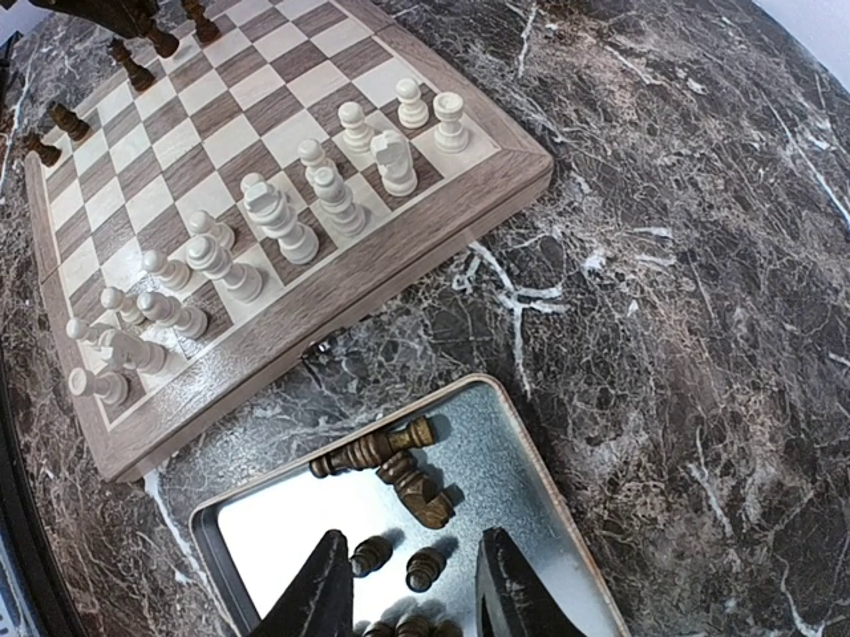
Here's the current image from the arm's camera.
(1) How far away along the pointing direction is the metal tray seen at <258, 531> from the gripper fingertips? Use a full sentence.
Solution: Ignoring sideways offset, the metal tray seen at <258, 531> is ahead of the fingertips along the tool axis by 7.3 cm.
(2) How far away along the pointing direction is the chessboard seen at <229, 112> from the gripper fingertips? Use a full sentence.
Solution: Ignoring sideways offset, the chessboard seen at <229, 112> is ahead of the fingertips along the tool axis by 21.0 cm.
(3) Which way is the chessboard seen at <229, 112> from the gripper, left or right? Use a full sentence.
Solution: Measured against the claw, the chessboard seen at <229, 112> lies left.
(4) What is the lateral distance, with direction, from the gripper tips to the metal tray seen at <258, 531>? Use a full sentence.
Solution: The lateral move that lines the hand up with the metal tray seen at <258, 531> is 7.7 cm to the left.
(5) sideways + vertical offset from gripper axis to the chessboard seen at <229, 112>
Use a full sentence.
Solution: The alignment correction needed for the chessboard seen at <229, 112> in the gripper frame is 11.3 cm to the left and 9.7 cm up.
